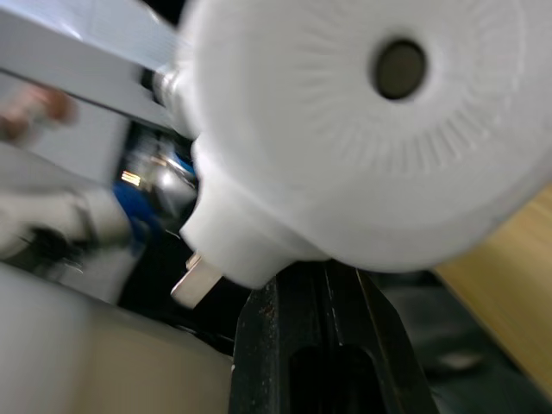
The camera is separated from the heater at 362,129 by 56 millimetres.
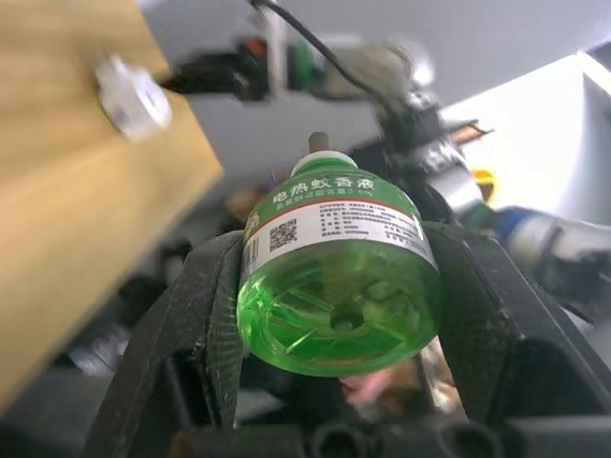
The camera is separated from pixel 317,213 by 81 millimetres.
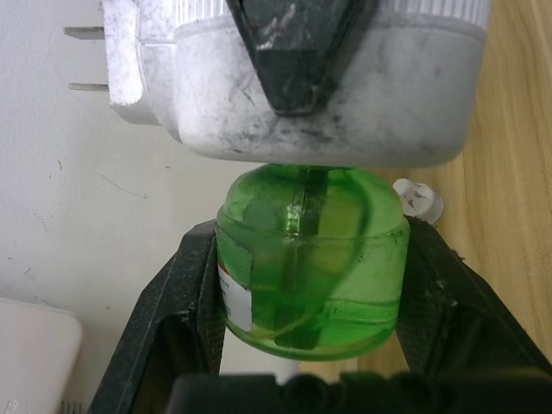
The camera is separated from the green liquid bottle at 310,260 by 64 millimetres.
